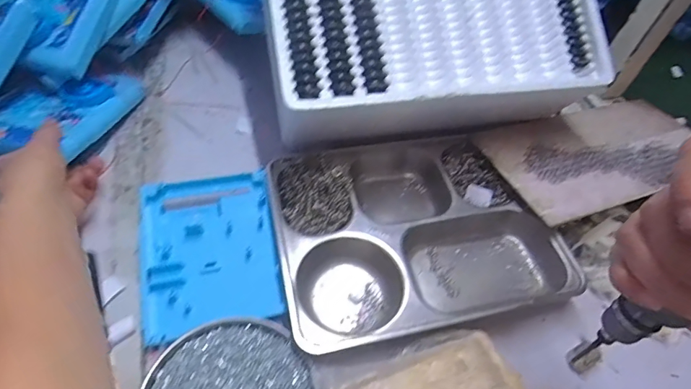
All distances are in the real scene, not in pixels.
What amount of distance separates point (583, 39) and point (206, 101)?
0.458m

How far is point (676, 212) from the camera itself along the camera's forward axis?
187 mm

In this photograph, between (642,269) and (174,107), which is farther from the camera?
(174,107)

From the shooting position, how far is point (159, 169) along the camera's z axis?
501 millimetres

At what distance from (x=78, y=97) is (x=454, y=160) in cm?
43.3

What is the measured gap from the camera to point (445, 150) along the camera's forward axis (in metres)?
0.510

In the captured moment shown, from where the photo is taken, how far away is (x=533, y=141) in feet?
1.716

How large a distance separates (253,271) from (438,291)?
0.183 meters

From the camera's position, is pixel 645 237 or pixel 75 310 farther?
pixel 75 310

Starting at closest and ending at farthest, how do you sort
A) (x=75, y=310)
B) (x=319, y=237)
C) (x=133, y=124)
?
(x=75, y=310)
(x=319, y=237)
(x=133, y=124)

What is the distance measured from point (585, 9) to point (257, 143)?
399 mm

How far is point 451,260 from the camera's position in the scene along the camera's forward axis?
46.4 centimetres

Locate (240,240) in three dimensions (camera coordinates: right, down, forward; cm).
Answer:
(-10.5, 4.6, 43.5)

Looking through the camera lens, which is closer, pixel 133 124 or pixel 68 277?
pixel 68 277

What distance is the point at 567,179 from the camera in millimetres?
477

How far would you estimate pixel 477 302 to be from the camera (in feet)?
1.426

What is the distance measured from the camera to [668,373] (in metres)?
0.388

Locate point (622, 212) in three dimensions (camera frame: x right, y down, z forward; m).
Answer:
(0.301, 0.020, 0.470)

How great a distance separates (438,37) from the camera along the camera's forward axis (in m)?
0.443

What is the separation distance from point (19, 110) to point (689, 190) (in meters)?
0.588

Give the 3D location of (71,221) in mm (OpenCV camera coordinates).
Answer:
(-214, 21, 342)

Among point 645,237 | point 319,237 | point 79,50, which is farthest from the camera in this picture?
point 79,50

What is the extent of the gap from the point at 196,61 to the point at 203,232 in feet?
0.975
